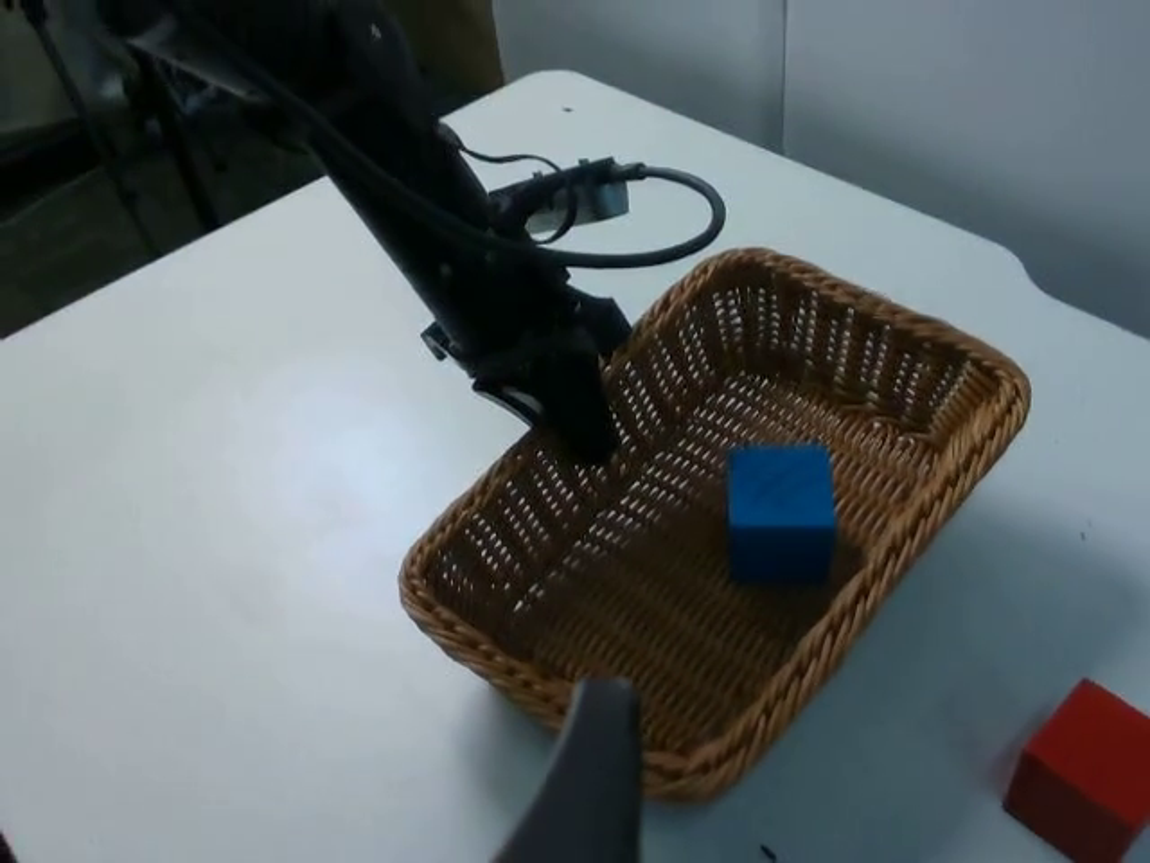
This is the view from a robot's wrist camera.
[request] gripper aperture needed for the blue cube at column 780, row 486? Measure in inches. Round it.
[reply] 2 in
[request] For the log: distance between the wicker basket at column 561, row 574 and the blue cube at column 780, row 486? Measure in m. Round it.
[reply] 0.13 m
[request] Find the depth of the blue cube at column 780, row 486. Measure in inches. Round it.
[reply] 21 in
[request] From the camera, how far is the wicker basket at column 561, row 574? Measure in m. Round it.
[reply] 0.59 m
